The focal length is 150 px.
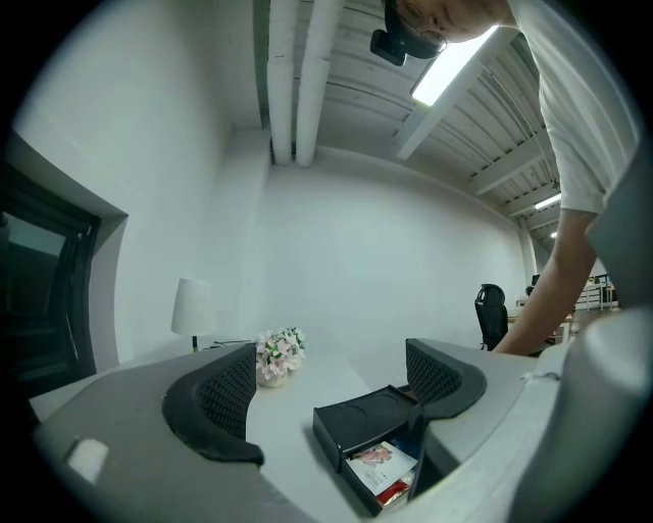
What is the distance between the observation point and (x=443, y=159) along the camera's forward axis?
1.62 meters

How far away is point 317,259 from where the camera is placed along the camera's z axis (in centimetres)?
128.5

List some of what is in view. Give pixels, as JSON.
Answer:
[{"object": "box", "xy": [357, 434]}]

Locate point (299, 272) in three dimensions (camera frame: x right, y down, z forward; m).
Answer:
(-0.240, 0.087, 1.245)

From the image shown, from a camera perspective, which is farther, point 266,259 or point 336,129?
point 336,129

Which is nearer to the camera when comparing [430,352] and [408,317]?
[430,352]

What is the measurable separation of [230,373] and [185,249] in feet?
3.64

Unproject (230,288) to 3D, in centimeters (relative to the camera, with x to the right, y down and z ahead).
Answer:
(-65.4, 17.9, 91.1)

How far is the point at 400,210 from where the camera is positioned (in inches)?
59.14

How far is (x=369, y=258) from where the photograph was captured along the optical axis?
4.474ft

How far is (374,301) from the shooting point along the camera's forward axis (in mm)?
1311

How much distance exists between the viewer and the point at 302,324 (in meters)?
1.19

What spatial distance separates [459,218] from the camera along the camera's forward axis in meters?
1.68

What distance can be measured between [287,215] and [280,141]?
2.211 ft

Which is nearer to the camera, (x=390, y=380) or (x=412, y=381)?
(x=412, y=381)

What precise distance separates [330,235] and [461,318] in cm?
184.5

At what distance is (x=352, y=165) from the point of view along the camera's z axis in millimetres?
1492

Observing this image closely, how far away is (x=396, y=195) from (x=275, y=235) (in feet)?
4.31
